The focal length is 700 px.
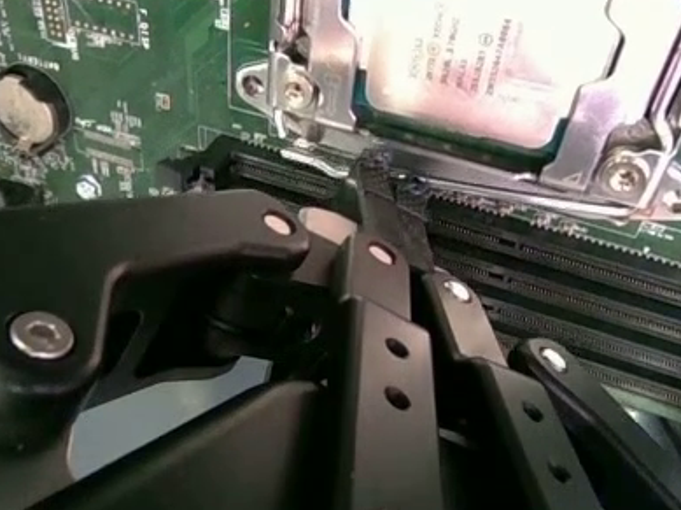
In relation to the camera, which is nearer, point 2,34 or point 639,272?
point 639,272

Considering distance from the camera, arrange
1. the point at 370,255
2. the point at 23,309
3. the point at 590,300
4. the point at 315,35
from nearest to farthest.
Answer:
1. the point at 23,309
2. the point at 370,255
3. the point at 315,35
4. the point at 590,300

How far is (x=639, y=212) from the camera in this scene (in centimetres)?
14.3

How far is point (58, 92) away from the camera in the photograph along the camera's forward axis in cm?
18.1

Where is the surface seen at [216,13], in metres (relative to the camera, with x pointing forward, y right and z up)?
(0.152, -0.027, 0.053)

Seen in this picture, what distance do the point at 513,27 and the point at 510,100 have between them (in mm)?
14

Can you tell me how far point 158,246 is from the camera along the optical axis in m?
0.092

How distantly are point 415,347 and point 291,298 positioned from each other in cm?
2.3

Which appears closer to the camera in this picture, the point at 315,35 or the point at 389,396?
the point at 389,396

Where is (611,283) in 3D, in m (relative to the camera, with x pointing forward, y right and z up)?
(0.156, 0.060, -0.006)

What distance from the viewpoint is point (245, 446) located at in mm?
74

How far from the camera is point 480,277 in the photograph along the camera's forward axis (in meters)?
0.167

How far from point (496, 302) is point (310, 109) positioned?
2.55 inches

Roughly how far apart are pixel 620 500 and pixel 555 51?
2.96 inches

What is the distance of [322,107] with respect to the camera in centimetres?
14.9

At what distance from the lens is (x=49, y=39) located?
0.172 meters

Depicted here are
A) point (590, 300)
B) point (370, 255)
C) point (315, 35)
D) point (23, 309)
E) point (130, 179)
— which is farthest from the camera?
point (130, 179)

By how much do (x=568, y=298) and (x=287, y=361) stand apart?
0.083 metres

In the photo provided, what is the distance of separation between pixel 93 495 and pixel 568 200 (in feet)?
0.380

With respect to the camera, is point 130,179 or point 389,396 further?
point 130,179

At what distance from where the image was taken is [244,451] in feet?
0.242

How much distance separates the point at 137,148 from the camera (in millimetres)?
184

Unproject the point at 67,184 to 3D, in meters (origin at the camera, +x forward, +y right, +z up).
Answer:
(0.204, -0.081, 0.021)
